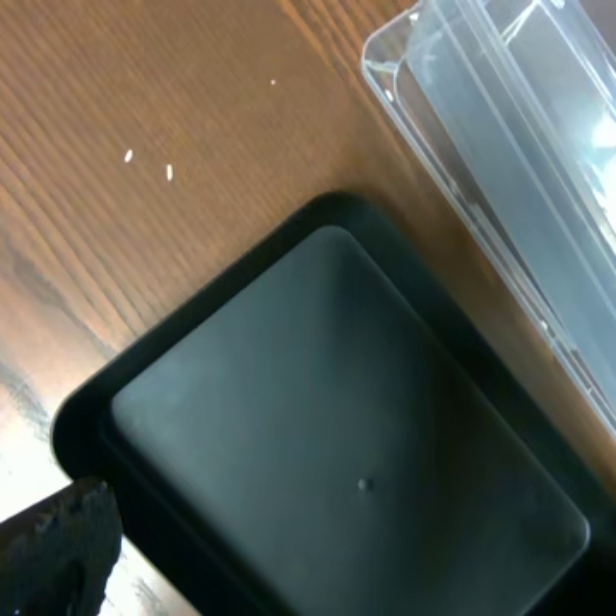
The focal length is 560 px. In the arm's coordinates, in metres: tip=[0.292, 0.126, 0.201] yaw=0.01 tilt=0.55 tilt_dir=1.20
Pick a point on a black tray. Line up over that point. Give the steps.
Black tray: pixel (322, 445)
Where the gripper would land: (276, 392)
Gap right in the picture ≈ 0.026 m
Gap up in the picture ≈ -0.028 m
Picture right, in the arm's axes = (cos(yaw), sin(yaw)) = (cos(0.01), sin(0.01)) = (1.000, 0.010)
Picture up, in the arm's axes = (-sin(yaw), cos(yaw)) = (-0.010, 1.000)
Move = gap right × picture right + gap up × picture up = 0.026 × (1.000, 0.010) + (-0.028) × (-0.010, 1.000) = (0.026, -0.028) m
Target = tip + move = (0.292, 0.126) + (0.026, -0.028) = (0.318, 0.098) m
Length of the move = √(0.026² + (-0.028)²) = 0.038 m
Already lined up (within 0.02 m)? 0.038 ≥ 0.02, so no
